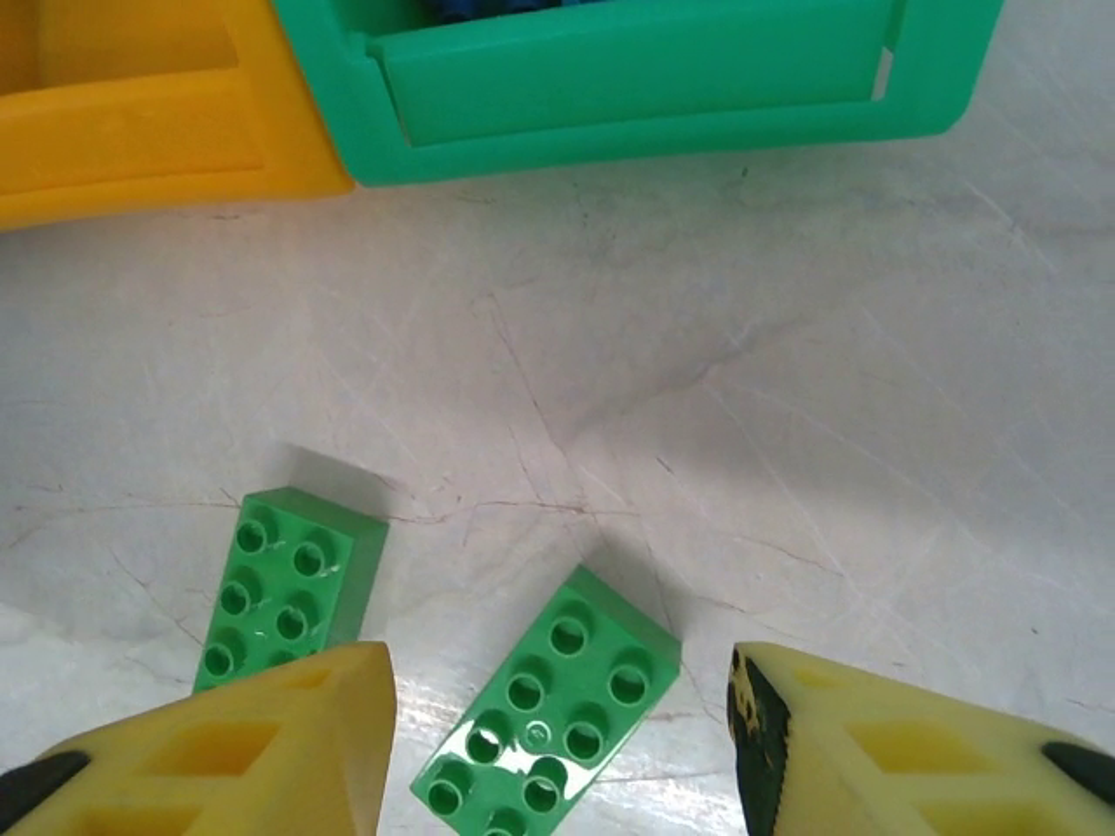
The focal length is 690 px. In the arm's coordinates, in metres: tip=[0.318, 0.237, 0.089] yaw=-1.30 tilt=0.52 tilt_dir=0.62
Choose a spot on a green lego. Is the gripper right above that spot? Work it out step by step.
Green lego: pixel (594, 662)
Where the gripper would land: (617, 574)
Offset right in the picture ≈ -0.003 m
Offset up in the picture ≈ -0.016 m
Picture right, in the arm's axes = (cos(yaw), sin(yaw)) = (cos(-1.30), sin(-1.30)) = (0.267, -0.964)
Picture up, in the arm's axes = (-sin(yaw), cos(yaw)) = (0.964, 0.267)
Move = offset right × picture right + offset up × picture up = -0.003 × (0.267, -0.964) + (-0.016) × (0.964, 0.267) = (-0.016, -0.001) m
New position = tip + move = (0.318, 0.237) + (-0.016, -0.001) = (0.302, 0.236) m
Distance to move = √((-0.016)² + (-0.001)²) = 0.016 m
Lined up (within 0.02 m)? 0.016 < 0.02, so yes
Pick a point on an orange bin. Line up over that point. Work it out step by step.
Orange bin: pixel (141, 103)
Where the gripper would land: (617, 574)
Offset right in the picture ≈ -0.094 m
Offset up in the picture ≈ 0.104 m
Picture right, in the arm's axes = (cos(yaw), sin(yaw)) = (cos(-1.30), sin(-1.30)) = (0.267, -0.964)
Picture up, in the arm's axes = (-sin(yaw), cos(yaw)) = (0.964, 0.267)
Move = offset right × picture right + offset up × picture up = -0.094 × (0.267, -0.964) + 0.104 × (0.964, 0.267) = (0.075, 0.118) m
New position = tip + move = (0.318, 0.237) + (0.075, 0.118) = (0.393, 0.355) m
Distance to move = √(0.075² + 0.118²) = 0.140 m
Already lined up (within 0.02 m)? 0.140 ≥ 0.02, so no
